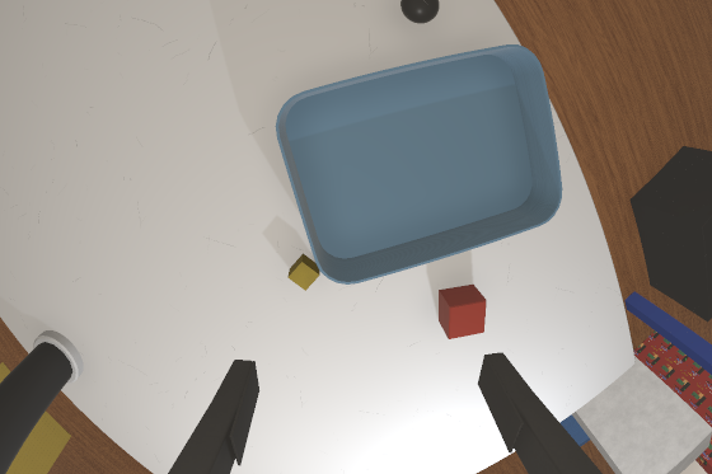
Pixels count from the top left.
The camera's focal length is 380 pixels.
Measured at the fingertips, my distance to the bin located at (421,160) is 31.5 cm.
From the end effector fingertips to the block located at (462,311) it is 32.2 cm.
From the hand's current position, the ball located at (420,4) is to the right.
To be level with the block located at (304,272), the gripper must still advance 27.5 cm.
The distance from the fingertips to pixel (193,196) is 34.2 cm.
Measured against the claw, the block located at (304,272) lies left.
